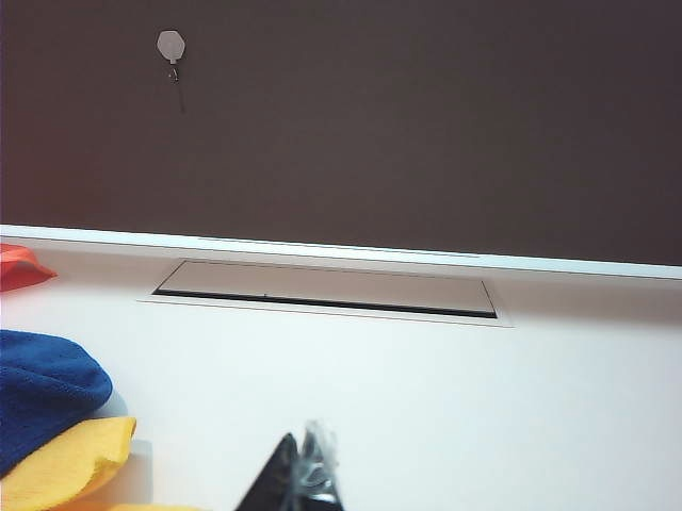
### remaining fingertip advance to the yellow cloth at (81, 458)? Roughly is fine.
11 cm

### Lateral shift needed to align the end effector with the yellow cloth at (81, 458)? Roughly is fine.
14 cm to the left

